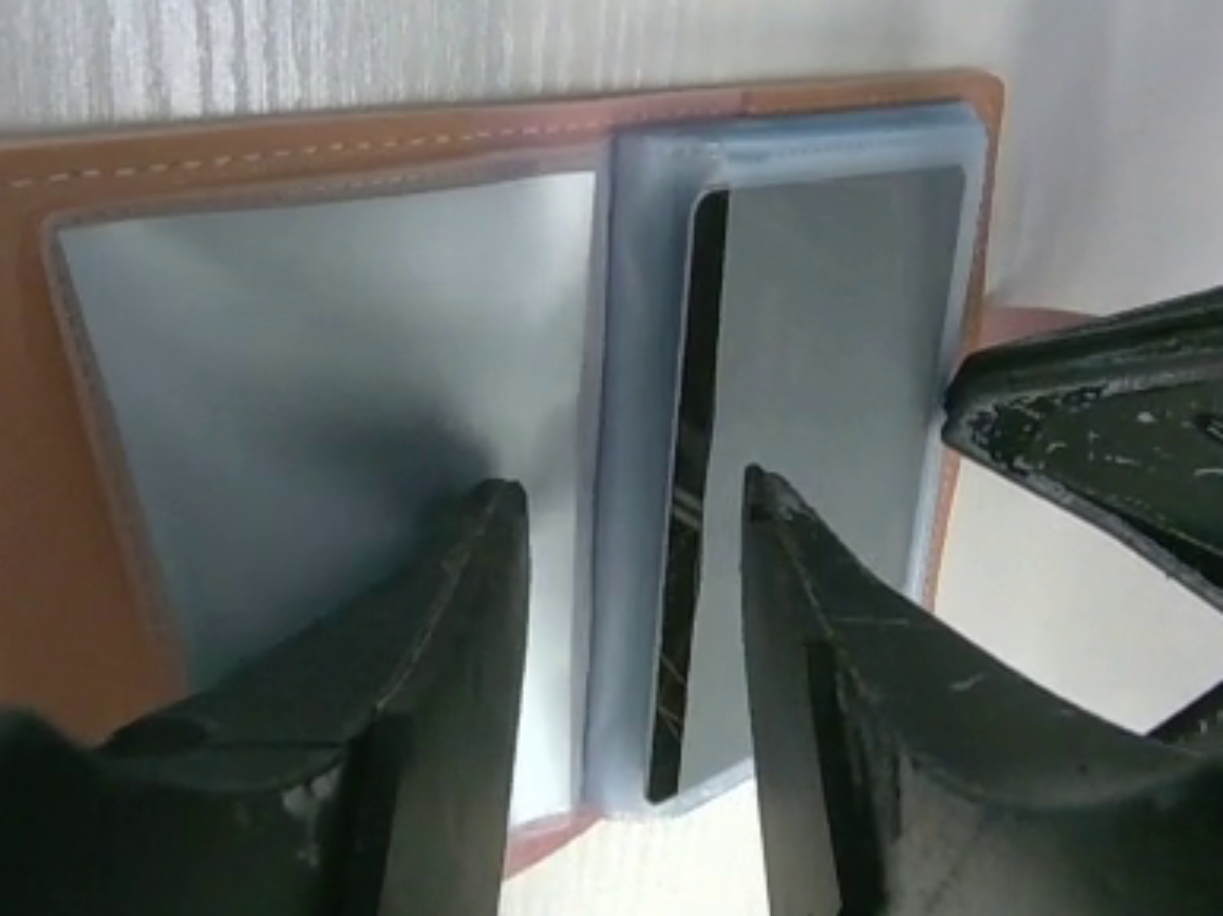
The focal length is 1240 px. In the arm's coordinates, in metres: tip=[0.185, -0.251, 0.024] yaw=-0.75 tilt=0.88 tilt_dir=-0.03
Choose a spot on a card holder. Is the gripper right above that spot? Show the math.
Card holder: pixel (74, 502)
Spot straight below the gripper: (555, 467)
Error right in the image ~ -0.058 m
Error up in the image ~ 0.014 m, ignoring height (the point only appears below the landing spot because of the viewpoint)
Image right, in the arm's axes = (cos(yaw), sin(yaw)) = (cos(-0.75), sin(-0.75)) = (0.732, -0.682)
Image up, in the arm's axes = (-sin(yaw), cos(yaw)) = (0.682, 0.732)
Move = error right * image right + error up * image up = -0.058 * (0.732, -0.682) + 0.014 * (0.682, 0.732) = (-0.033, 0.050) m
New position = tip + move = (0.185, -0.251) + (-0.033, 0.050) = (0.152, -0.201) m
Distance to move = sqrt((-0.033)**2 + 0.050**2) = 0.060 m
Lined up (within 0.02 m)? 0.060 >= 0.02, so no
